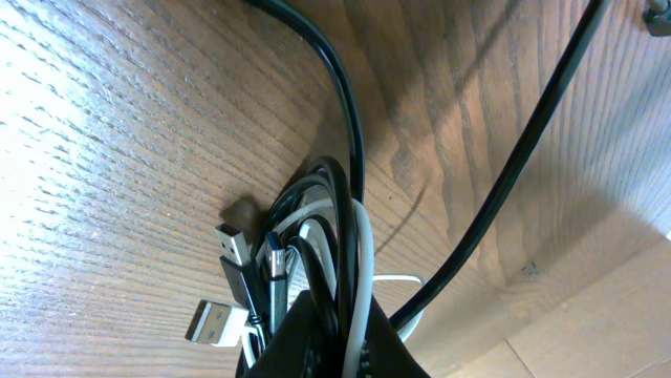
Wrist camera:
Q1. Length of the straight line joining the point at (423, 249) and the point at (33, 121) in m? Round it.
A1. About 0.20 metres apart.

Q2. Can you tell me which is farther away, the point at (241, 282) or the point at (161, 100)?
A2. The point at (241, 282) is the more distant one.

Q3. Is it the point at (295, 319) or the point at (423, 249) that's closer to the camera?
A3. The point at (295, 319).

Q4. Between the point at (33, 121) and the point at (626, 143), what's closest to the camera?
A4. Going with the point at (33, 121).

